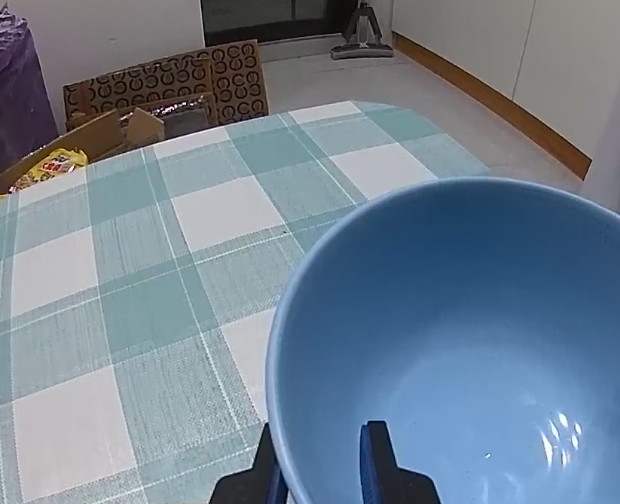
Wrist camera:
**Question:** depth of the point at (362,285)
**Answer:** ~16.3 centimetres.

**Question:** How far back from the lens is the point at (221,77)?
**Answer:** ~108.1 centimetres.

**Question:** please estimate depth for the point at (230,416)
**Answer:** ~24.3 centimetres.

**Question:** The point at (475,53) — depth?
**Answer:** ~147.4 centimetres.

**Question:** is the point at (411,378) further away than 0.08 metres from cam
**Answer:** Yes.

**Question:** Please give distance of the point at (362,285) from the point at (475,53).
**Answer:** ~160.3 centimetres.

